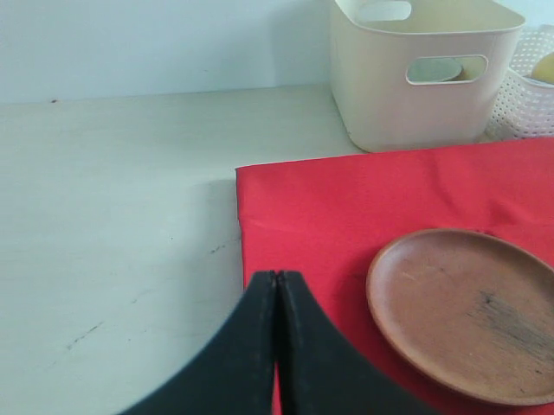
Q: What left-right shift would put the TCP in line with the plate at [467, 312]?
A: right: 129 millimeters
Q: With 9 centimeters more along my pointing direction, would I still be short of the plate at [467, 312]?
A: yes
